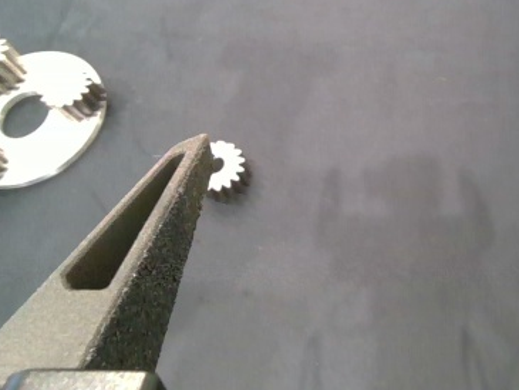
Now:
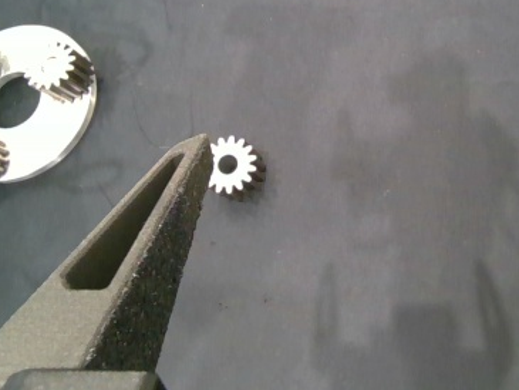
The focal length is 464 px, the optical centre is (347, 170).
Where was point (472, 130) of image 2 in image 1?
[438, 142]
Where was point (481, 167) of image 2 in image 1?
[446, 173]
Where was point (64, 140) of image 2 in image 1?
[67, 154]
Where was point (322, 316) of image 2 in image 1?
[300, 308]
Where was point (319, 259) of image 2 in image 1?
[298, 255]
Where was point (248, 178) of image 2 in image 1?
[236, 178]
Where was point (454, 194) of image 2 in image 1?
[423, 197]
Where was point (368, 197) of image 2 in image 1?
[346, 199]
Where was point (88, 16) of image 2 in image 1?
[95, 46]
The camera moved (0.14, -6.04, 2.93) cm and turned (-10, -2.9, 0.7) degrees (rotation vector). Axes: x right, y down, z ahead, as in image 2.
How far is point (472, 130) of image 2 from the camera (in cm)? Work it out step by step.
Match in image 1: (438, 142)
Lens distortion: small
With the camera's turn undone = (438, 142) rotated by (10, 2.9, -0.7) degrees = (465, 57)
Parallax in y = 57 - 130 = -73 px
Pixels from centre = 57 - 170 = -113 px
Depth = (focal length * move down - pixels from centre * move ahead) / parallax = (464 * (-6.04) - (-113) * 2.93) / (-73) = (-2802.56 - (-331.09)) / (-73) = -2471.47 / (-73) = 33.9 cm
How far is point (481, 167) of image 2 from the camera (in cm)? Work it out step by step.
Match in image 1: (446, 173)
Lens distortion: small
With the camera's turn undone = (446, 173) rotated by (10, 2.9, -0.7) degrees = (472, 89)
Parallax in y = 89 - 167 = -78 px
Pixels from centre = 89 - 170 = -81 px
Depth = (focal length * move down - pixels from centre * move ahead) / parallax = (464 * (-6.04) - (-81) * 2.93) / (-78) = (-2802.56 - (-237.33)) / (-78) = -2565.23 / (-78) = 32.9 cm
